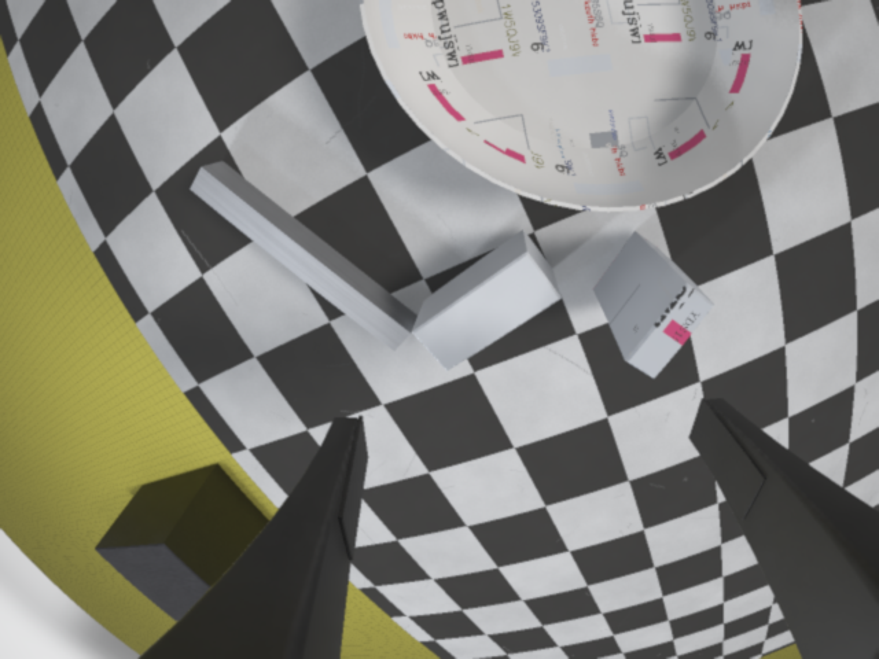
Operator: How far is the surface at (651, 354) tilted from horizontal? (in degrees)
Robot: about 0°
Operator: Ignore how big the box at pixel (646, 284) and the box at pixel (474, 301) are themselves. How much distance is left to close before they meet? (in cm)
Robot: about 2 cm
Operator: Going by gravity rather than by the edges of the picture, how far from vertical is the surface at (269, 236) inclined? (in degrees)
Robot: about 90°
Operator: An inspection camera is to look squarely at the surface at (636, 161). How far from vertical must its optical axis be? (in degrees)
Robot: about 51°
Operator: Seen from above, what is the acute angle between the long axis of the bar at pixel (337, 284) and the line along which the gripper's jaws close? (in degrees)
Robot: about 40°
